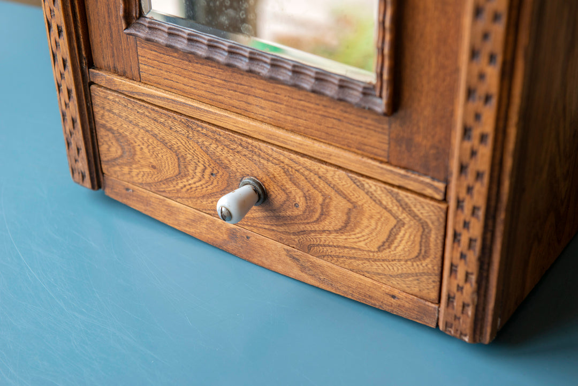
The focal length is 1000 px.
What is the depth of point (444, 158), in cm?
47.1
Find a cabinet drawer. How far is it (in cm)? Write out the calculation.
Position in the image: (290, 183)
Edges: (93, 114), (440, 259)
Apparent size = √((440 − 93)² + (259 − 114)²) = 376 px
Physical size ≈ 20.0 cm
Depth = focal length × physical size / apparent size = 1000 × 20.0 / 376 = 53.2 cm
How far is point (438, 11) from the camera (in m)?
0.444
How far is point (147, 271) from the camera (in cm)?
56.2
